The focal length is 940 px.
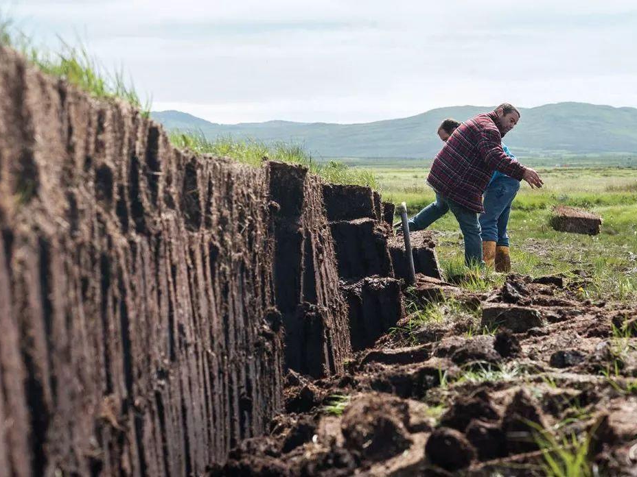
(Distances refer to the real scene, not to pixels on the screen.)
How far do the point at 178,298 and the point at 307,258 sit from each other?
7.77ft

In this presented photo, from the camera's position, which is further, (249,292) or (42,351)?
(249,292)

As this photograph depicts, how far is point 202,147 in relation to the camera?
20.1 ft

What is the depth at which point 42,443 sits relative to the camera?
2.89m

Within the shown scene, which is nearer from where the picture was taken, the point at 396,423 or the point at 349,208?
the point at 396,423

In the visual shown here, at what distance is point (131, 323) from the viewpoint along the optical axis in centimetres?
362

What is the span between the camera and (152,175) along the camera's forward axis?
4.08 meters

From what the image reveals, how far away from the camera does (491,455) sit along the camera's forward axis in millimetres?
3608

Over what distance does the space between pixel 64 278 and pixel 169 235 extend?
113 cm

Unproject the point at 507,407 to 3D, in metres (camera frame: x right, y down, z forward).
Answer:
(0.77, 0.69, 3.78)

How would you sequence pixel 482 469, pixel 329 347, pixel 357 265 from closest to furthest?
pixel 482 469 → pixel 329 347 → pixel 357 265

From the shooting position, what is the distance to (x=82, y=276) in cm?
324

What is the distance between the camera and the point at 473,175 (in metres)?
9.55

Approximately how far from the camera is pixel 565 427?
12.6ft

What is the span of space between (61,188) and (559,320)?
15.1 feet

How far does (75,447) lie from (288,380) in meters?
3.03

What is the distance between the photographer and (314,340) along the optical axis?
20.6 feet

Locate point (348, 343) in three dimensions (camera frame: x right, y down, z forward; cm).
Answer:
(24, 84, 746)

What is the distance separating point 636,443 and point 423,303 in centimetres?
462

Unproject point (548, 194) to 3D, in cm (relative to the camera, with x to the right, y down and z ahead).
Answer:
(810, -154, 3289)

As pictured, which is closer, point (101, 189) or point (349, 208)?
point (101, 189)

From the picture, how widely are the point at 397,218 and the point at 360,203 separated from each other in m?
11.5

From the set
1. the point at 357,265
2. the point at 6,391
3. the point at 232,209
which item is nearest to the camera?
the point at 6,391
